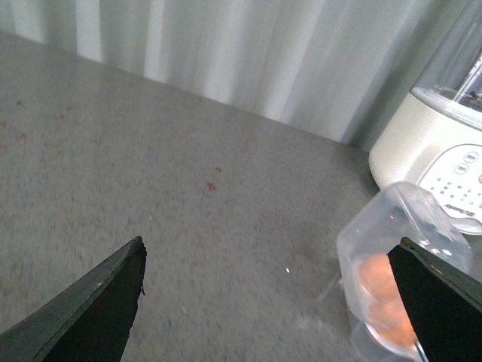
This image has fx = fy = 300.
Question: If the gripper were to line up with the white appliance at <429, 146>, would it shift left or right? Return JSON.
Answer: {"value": "right"}

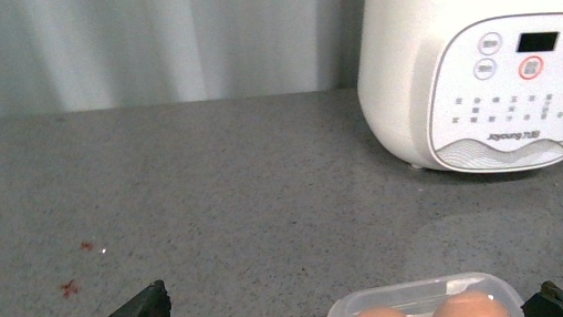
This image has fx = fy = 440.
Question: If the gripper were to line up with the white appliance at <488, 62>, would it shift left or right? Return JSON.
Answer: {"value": "right"}

